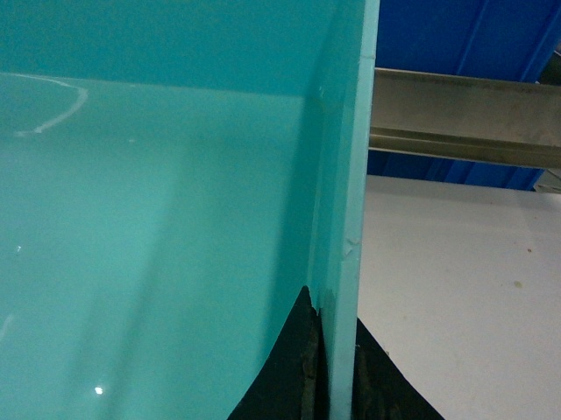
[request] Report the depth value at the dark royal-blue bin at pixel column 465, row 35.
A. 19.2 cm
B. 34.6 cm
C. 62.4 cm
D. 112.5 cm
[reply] B
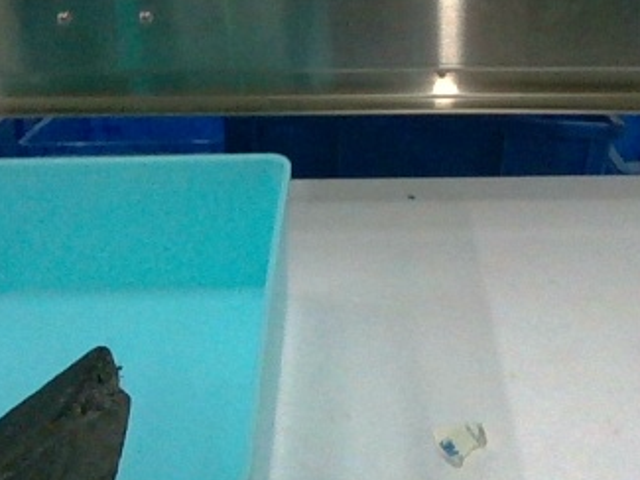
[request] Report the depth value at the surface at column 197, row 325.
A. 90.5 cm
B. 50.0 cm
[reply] B
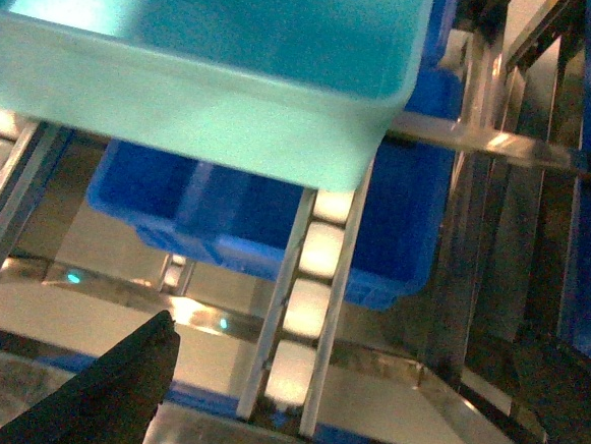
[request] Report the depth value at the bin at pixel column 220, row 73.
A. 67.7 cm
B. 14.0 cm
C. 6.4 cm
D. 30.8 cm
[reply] B
